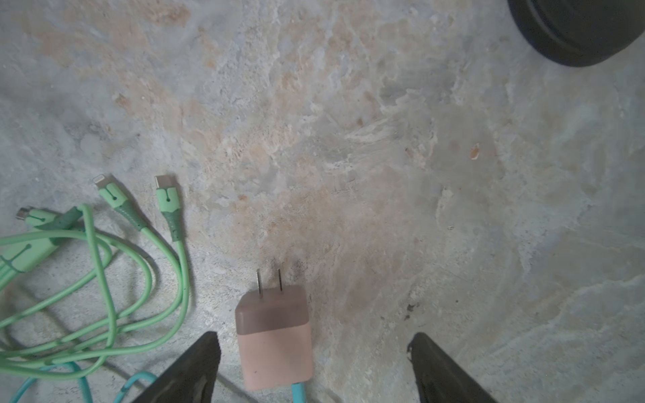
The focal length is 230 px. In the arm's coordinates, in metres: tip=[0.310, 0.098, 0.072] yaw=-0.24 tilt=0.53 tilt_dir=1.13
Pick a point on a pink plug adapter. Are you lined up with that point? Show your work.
Pink plug adapter: pixel (272, 314)
Where the gripper would land: (306, 310)
Gap right in the picture ~ -0.020 m
Gap up in the picture ~ -0.001 m
Picture right, in the arm's axes = (cos(yaw), sin(yaw)) = (cos(-0.24), sin(-0.24)) = (0.971, -0.238)
Picture up, in the arm's axes = (-sin(yaw), cos(yaw)) = (0.238, 0.971)
Move = gap right * picture right + gap up * picture up = -0.020 * (0.971, -0.238) + (-0.001) * (0.238, 0.971) = (-0.020, 0.004) m
Goal = tip + move = (0.310, 0.098) + (-0.020, 0.004) = (0.290, 0.102) m
Length of the move = sqrt((-0.020)**2 + 0.004**2) = 0.02040 m
Lined up (within 0.02 m)? 0.02040 >= 0.02, so no
